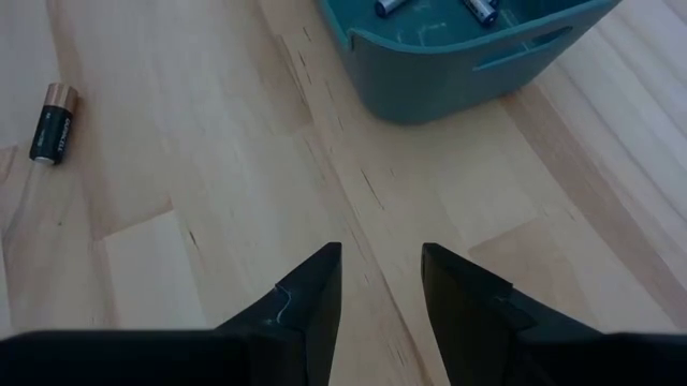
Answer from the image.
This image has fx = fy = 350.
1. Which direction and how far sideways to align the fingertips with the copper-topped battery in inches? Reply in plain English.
About 7.1 in left.
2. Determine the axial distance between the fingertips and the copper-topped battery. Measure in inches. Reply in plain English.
Close to 4.2 in.
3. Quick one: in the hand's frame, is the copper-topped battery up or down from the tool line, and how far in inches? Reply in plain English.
1.0 in up relative to the gripper axis.
